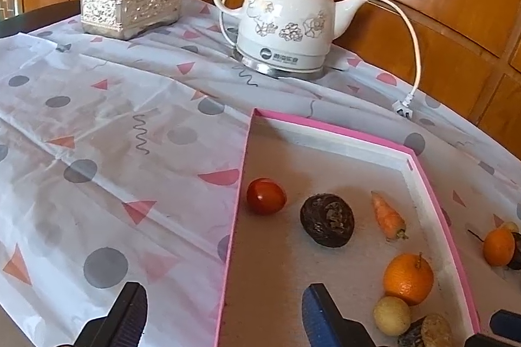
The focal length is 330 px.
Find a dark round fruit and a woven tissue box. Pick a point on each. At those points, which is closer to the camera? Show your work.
Dark round fruit: at (326, 216), depth ~ 24.1 cm
Woven tissue box: at (122, 6), depth ~ 46.5 cm
Compare the depths: 24.1 < 46.5
Closer: dark round fruit
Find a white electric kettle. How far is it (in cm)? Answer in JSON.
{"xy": [290, 18], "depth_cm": 41.0}
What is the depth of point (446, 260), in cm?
23.6
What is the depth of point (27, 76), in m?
0.392
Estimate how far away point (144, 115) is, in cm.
35.0
